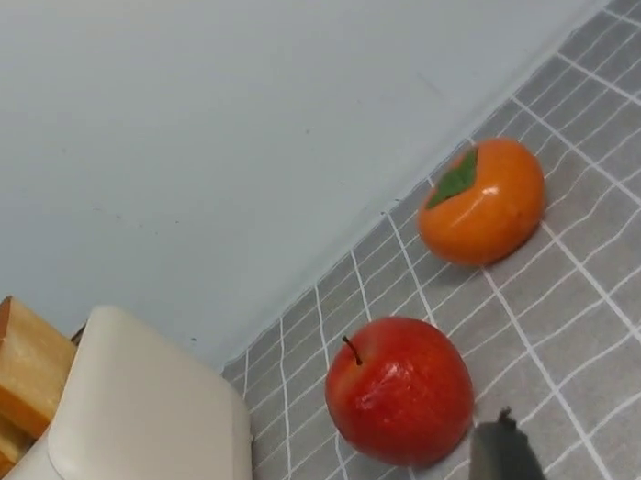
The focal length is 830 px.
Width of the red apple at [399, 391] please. 81 millimeters
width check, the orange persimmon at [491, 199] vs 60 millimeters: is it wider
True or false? true
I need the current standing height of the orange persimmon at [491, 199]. 58 millimeters
